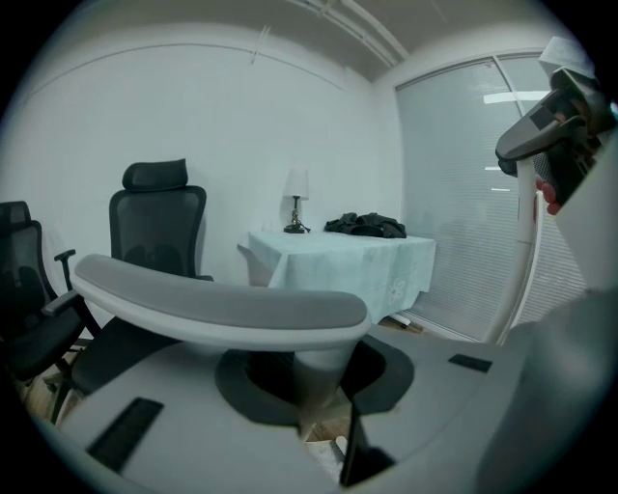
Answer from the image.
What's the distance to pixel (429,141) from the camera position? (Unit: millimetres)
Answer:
872 millimetres
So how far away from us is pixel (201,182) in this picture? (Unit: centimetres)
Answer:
65.2 centimetres
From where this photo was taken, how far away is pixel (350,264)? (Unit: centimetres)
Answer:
42.7 centimetres
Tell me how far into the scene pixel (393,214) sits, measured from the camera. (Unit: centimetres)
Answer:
125.5 centimetres
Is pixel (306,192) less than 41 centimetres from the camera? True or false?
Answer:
false
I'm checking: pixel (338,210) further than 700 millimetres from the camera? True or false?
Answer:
true
